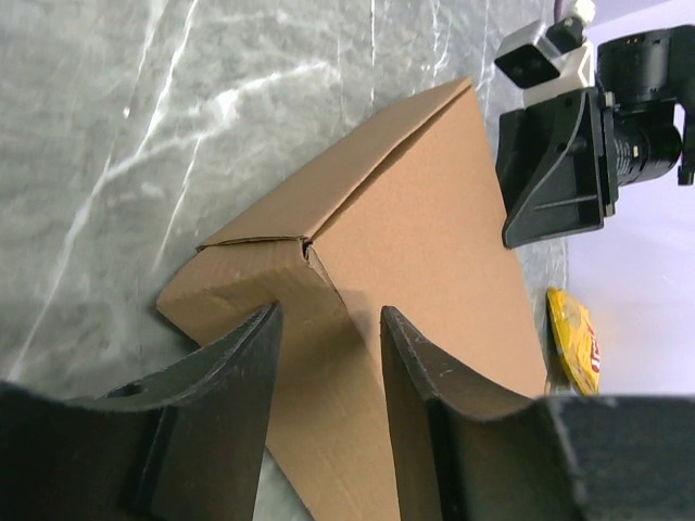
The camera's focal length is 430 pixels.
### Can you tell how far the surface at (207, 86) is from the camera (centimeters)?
18.2 centimeters

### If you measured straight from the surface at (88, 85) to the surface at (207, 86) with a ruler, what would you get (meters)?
0.050 meters

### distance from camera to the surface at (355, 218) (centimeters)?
15.9 centimeters

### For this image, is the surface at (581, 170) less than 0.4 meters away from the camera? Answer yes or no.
yes

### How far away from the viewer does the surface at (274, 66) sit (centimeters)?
21.3 centimeters

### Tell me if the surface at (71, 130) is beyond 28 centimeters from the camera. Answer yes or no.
no

